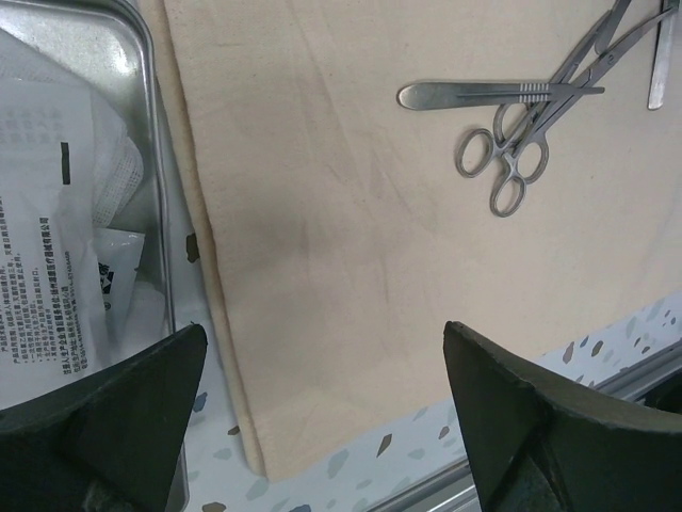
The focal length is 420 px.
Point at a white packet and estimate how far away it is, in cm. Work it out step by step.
Pixel: (117, 248)
Edges: (106, 325), (120, 230)
Apparent size = √((120 − 106)² + (325 − 230)²) = 96 px
True size ≈ 3.6 cm
Distance from the camera = focal length × true size ÷ apparent size = 420 × 3.6 ÷ 96 = 15.8 cm
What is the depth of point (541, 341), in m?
0.308
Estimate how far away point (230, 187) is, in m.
0.165
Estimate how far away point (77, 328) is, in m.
0.143
